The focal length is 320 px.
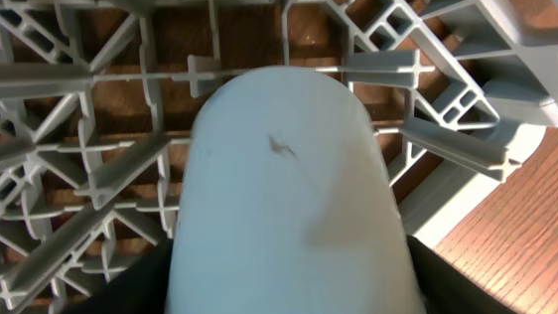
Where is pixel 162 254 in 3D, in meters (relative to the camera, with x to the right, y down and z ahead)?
(-0.030, 0.026, 0.085)

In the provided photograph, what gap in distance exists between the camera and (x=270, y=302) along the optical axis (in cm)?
6.2

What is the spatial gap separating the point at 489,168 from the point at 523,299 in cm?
21.0

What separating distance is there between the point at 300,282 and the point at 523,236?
0.256 m

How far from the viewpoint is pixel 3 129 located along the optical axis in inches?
6.92

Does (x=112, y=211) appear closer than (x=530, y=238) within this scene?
Yes

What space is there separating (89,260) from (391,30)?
23.0cm

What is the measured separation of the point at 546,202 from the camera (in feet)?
0.769

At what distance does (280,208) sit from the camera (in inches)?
2.85

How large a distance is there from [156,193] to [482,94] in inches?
8.15

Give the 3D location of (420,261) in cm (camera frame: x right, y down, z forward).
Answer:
(3.8, 2.8, 8.6)

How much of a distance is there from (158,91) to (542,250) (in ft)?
0.985

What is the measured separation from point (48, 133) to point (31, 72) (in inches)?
2.29

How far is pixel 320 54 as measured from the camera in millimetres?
193

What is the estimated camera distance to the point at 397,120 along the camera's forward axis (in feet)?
0.669

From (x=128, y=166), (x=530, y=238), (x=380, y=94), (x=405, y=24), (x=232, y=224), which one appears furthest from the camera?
(x=530, y=238)

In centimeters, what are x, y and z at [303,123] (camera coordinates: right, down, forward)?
(0.7, -0.9, 8.7)

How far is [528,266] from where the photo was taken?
0.818 feet

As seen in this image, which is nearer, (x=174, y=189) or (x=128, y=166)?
(x=128, y=166)

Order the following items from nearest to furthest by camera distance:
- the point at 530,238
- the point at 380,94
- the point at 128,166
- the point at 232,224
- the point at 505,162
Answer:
the point at 232,224, the point at 505,162, the point at 128,166, the point at 380,94, the point at 530,238

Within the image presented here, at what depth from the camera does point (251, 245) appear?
69mm

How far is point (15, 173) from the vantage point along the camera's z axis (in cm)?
18.2

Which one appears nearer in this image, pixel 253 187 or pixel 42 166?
pixel 253 187
